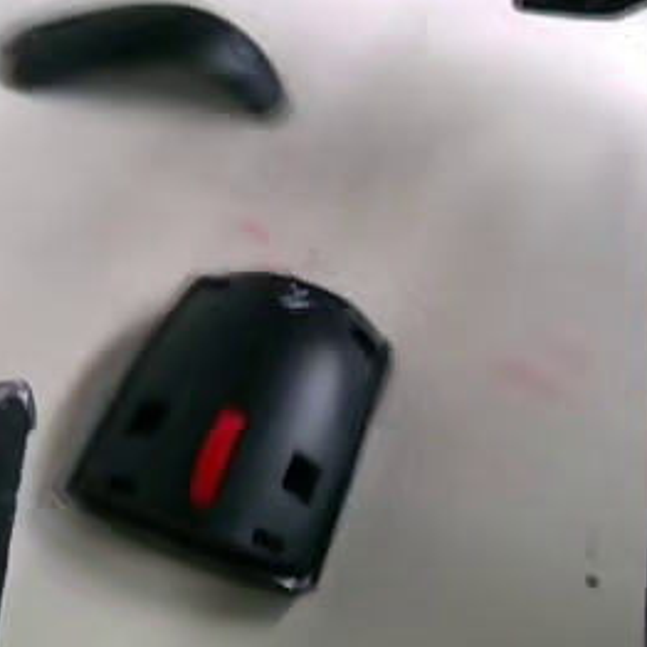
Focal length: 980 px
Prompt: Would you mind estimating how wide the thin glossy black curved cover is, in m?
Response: 0.054 metres

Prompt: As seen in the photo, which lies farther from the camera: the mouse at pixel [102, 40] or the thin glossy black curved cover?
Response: the mouse

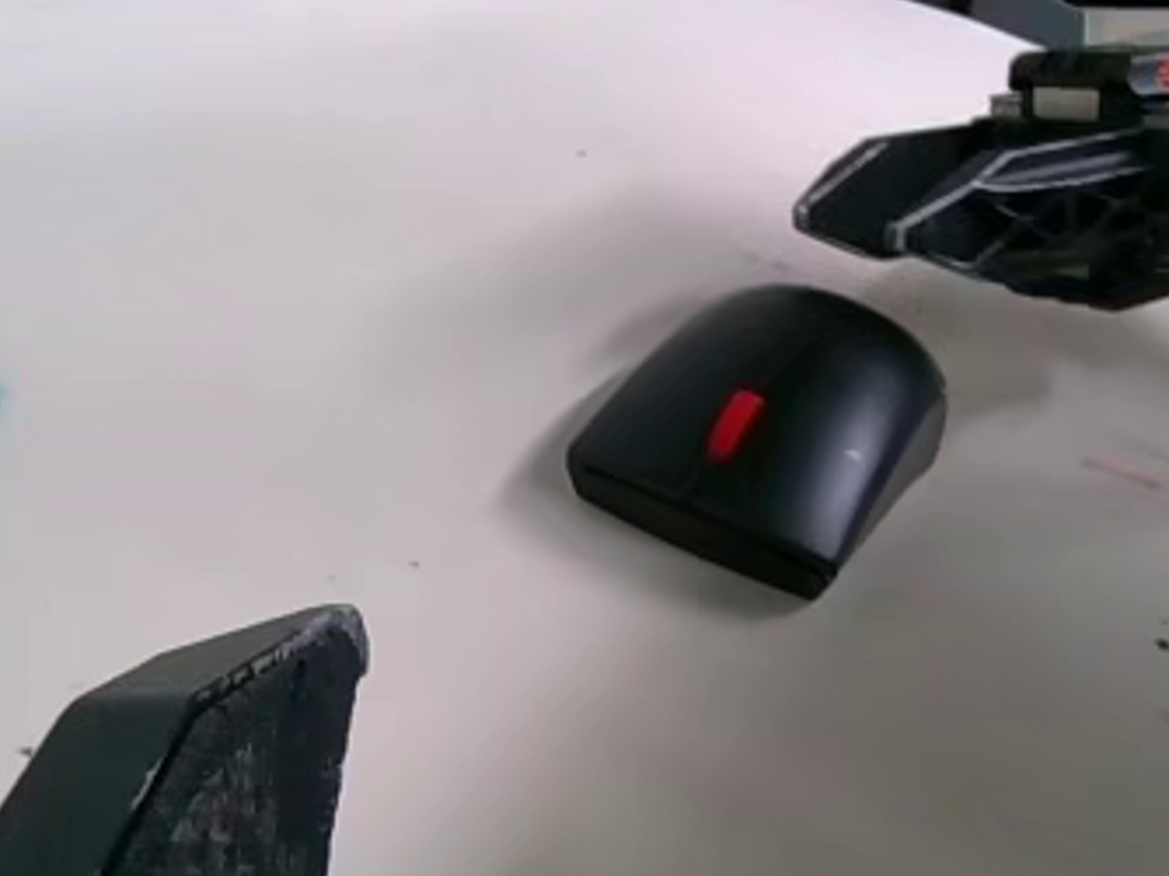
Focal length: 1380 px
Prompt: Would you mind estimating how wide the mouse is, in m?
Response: 0.057 metres

